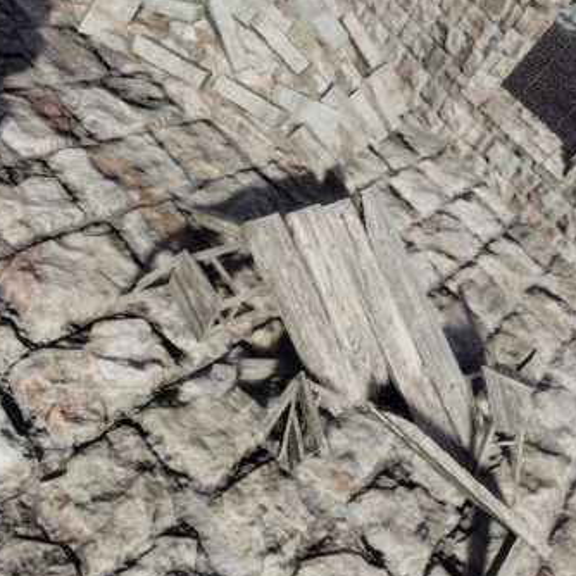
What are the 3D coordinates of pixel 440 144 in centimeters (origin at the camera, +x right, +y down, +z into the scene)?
(254, -239, 868)

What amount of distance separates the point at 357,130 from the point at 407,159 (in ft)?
3.40

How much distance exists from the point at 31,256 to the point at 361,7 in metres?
6.63

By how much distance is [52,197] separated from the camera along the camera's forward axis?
17.2 ft

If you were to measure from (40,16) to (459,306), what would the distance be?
5880 mm

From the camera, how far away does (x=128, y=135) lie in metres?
6.01

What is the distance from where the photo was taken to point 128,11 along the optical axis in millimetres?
6574

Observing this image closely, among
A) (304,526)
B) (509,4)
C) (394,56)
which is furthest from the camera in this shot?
(394,56)

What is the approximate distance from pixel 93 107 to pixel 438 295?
4.38 meters

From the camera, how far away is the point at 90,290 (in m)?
4.92

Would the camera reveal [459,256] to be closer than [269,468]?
No

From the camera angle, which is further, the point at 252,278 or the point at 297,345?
the point at 252,278

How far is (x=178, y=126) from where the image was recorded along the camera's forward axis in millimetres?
6381

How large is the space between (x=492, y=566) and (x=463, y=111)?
636cm

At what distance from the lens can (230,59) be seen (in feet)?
22.0

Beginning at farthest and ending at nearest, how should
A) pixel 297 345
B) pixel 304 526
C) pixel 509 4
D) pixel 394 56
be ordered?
pixel 394 56, pixel 509 4, pixel 297 345, pixel 304 526

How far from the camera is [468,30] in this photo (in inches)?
301

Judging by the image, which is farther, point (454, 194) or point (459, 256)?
point (454, 194)

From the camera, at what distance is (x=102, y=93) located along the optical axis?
617 centimetres

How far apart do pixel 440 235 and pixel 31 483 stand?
5.31m

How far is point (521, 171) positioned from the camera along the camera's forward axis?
8003 millimetres

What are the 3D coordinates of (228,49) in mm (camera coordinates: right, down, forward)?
(-698, -2935, 6674)

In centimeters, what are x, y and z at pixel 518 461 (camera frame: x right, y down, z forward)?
(232, 172, 541)
